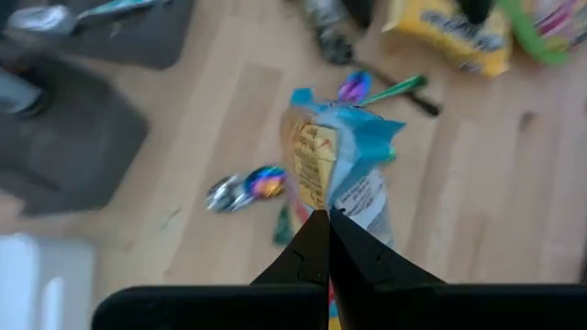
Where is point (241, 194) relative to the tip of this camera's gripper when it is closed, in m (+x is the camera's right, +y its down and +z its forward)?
(-0.067, 0.009, 0.203)

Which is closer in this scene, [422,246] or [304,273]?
[304,273]

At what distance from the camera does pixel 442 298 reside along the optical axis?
0.035 m

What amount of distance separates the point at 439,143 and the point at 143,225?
0.339 m

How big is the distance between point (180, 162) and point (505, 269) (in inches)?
14.50

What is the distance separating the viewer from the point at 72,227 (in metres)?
0.318

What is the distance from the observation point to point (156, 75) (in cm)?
35.0

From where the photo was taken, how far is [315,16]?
33.5 cm

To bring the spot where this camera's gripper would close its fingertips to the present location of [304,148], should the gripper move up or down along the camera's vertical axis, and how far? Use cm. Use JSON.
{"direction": "up", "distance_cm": 2.6}

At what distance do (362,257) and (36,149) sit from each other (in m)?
0.408

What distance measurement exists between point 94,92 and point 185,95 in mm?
107

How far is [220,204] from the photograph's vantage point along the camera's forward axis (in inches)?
12.00

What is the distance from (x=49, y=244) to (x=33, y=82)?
0.611ft

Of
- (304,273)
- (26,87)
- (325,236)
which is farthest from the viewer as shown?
(26,87)

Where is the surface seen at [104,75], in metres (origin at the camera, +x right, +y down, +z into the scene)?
(-0.228, -0.111, 0.350)

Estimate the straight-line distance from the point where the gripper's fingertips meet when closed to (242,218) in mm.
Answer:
224

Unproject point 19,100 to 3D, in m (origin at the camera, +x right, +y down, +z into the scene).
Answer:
(-0.289, -0.071, 0.308)

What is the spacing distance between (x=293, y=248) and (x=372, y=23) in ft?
1.178

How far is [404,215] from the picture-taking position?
1.051ft

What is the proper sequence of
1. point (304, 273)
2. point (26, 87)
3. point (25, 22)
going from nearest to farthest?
1. point (304, 273)
2. point (26, 87)
3. point (25, 22)

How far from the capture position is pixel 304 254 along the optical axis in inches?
2.79

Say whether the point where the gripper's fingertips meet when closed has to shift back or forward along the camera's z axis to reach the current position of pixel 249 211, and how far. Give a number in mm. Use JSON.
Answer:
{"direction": "forward", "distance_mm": 212}

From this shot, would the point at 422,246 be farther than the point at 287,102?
No

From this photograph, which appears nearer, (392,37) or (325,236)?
(325,236)

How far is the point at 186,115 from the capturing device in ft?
1.119

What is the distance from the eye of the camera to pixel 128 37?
14.00 inches

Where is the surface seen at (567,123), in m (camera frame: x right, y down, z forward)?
(0.312, -0.052, 0.339)
